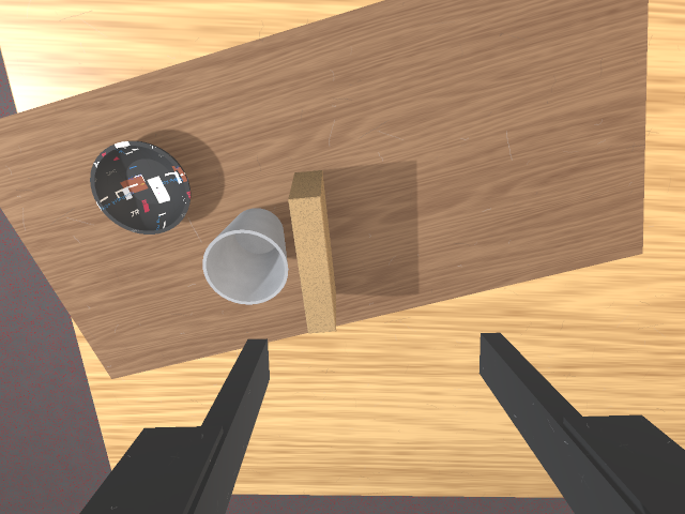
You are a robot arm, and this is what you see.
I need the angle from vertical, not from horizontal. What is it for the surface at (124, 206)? 44°
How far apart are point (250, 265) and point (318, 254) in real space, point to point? 3.7 inches
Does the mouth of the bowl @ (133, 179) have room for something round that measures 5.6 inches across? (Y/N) N
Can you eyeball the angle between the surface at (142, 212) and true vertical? 48°
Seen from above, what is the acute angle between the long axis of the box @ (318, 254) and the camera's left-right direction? 85°
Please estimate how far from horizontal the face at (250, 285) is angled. 81°
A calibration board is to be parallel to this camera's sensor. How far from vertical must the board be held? 63°
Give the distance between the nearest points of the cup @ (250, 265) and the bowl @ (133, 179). 1.5 inches
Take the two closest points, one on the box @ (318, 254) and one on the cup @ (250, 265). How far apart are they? 0.3 inches
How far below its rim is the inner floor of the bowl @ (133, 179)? 0.9 inches
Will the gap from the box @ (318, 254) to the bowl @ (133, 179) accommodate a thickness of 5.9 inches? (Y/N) N
